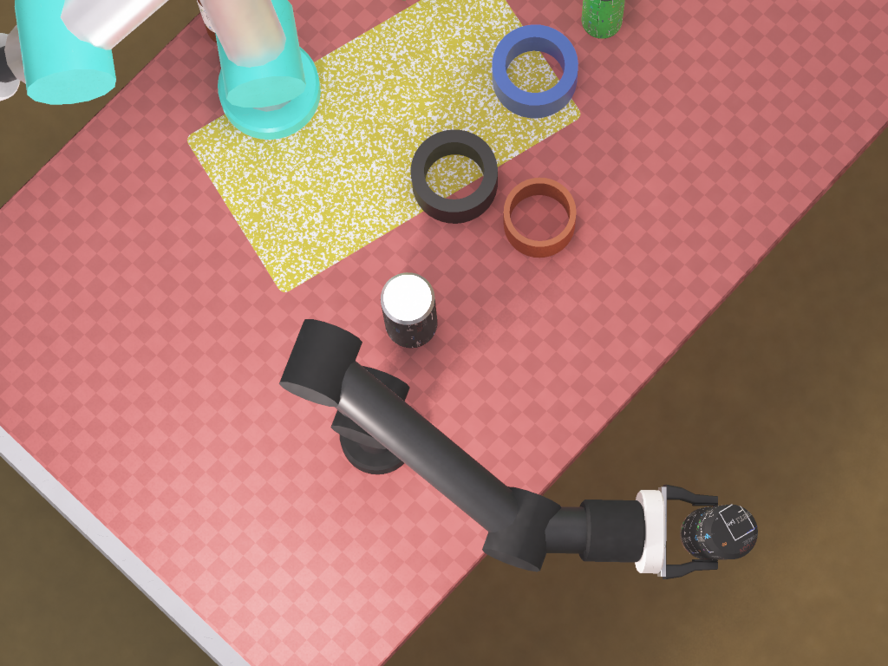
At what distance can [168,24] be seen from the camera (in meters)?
3.793

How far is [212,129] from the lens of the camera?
3036 mm

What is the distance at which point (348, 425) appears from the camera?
272.0cm

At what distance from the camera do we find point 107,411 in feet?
9.660

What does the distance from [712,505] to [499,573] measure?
2.881 ft

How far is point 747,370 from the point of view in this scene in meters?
3.624

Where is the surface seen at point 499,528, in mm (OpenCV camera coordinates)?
(63, 222, 2667)

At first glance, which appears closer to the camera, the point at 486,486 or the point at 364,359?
the point at 486,486

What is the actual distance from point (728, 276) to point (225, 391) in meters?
0.651

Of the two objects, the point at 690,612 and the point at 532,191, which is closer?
the point at 532,191

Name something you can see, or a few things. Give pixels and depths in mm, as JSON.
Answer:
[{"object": "jar", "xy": [719, 532], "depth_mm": 2656}]

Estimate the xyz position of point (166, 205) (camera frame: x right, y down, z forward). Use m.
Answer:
(-0.355, -0.164, 3.012)

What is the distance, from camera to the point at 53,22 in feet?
8.462

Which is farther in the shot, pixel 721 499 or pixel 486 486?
pixel 721 499

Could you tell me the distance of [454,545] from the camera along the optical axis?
2.890 metres

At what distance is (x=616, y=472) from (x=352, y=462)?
2.597ft

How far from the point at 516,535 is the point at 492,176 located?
52.2 centimetres

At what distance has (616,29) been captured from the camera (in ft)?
9.956
